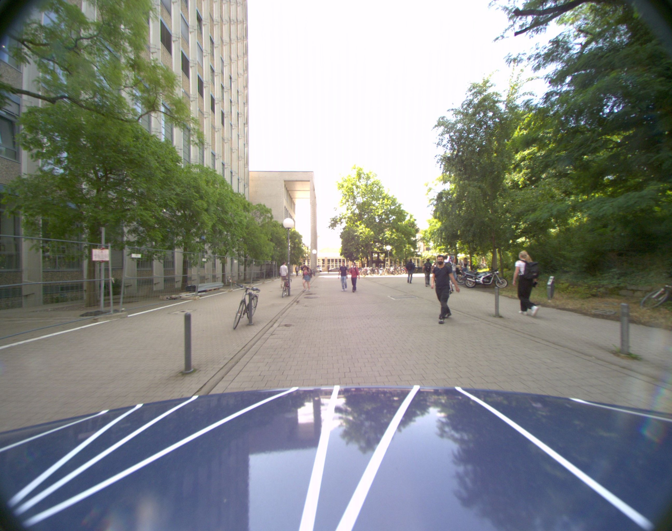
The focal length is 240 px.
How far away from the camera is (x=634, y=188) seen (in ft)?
26.8

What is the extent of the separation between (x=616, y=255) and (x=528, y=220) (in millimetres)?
3781

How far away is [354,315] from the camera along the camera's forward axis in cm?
786

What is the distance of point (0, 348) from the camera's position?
13.4ft

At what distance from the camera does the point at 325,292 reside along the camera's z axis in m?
14.9

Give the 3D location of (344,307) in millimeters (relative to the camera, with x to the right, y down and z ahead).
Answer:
(272, 1562, 9296)

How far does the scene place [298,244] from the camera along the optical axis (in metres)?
34.1

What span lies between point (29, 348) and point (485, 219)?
54.6ft

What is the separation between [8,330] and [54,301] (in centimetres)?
905

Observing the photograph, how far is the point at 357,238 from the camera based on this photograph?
40518mm

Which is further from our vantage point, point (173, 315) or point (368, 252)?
point (368, 252)

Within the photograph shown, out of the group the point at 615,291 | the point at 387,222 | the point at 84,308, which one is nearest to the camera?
the point at 615,291

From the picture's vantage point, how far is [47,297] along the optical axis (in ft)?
38.7

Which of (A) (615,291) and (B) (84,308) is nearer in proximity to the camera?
(A) (615,291)

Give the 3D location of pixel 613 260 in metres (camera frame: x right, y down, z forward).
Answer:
(8.67, -0.23, 7.42)

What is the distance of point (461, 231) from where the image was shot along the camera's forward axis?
1381 centimetres

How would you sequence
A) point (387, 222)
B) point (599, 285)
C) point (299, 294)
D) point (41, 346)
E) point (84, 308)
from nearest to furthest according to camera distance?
point (41, 346) → point (599, 285) → point (84, 308) → point (299, 294) → point (387, 222)

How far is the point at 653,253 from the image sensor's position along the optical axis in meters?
8.02

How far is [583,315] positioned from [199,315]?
37.8 ft

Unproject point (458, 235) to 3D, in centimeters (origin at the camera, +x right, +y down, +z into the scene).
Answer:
(797, -215, 1554)

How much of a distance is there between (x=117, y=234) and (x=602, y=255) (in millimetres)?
16960

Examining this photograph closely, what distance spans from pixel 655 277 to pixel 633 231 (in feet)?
5.24

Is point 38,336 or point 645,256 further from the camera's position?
point 645,256
